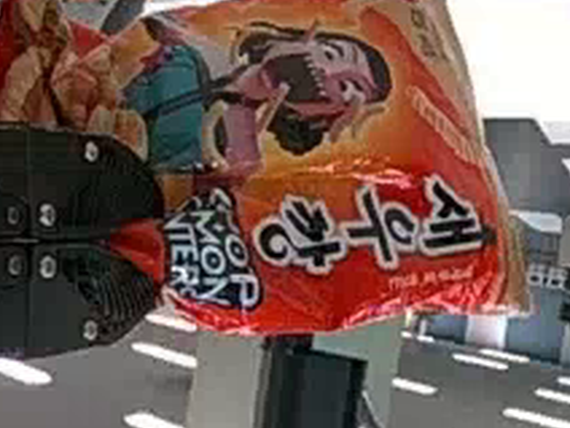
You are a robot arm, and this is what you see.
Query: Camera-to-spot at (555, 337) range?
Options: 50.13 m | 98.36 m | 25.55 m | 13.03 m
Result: 13.03 m
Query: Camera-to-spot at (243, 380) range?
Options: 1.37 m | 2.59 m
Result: 2.59 m
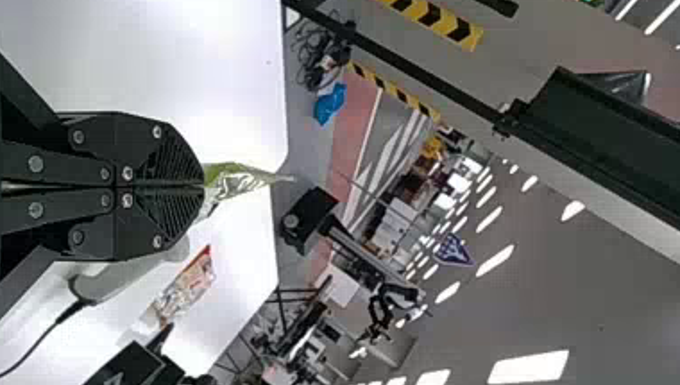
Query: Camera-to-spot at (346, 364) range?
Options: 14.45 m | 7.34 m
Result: 7.34 m
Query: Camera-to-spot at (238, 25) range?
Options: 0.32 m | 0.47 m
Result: 0.47 m
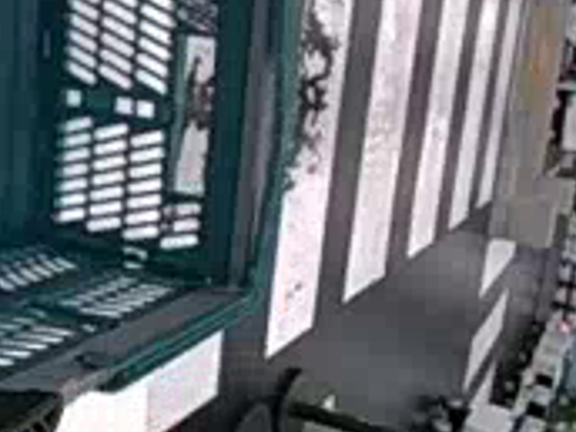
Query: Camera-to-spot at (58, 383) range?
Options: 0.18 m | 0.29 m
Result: 0.29 m
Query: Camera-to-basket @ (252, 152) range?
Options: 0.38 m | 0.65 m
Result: 0.38 m
